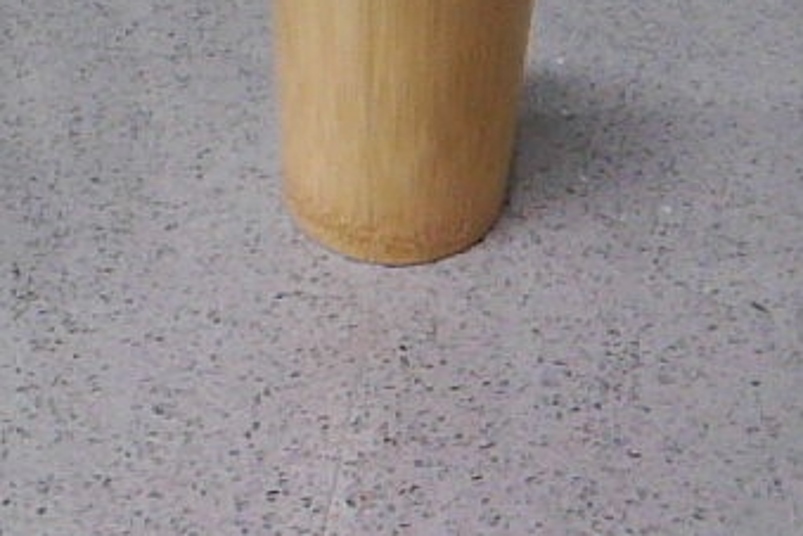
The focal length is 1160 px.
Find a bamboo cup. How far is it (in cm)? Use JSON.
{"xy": [406, 17], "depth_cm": 32.3}
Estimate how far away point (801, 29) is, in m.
0.491
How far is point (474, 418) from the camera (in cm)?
34.4
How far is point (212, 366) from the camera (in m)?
0.356
